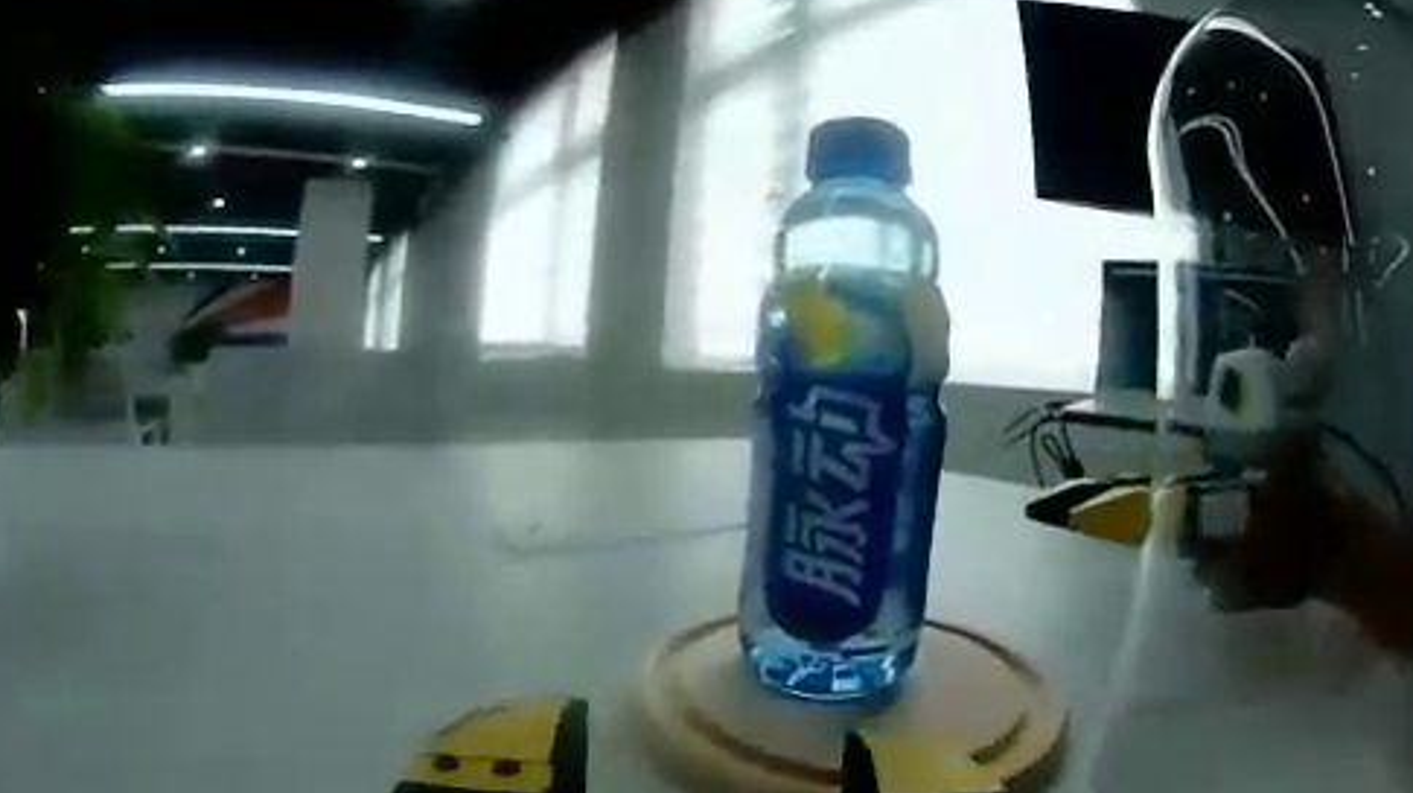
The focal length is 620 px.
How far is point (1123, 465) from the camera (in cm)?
93.4
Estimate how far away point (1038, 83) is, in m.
0.78
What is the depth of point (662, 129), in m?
2.20
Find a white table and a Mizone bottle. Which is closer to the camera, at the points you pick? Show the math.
White table: at (214, 619), depth ≈ 24.2 cm
Mizone bottle: at (843, 430), depth ≈ 19.3 cm
Compare the depths: 19.3 < 24.2
Answer: Mizone bottle
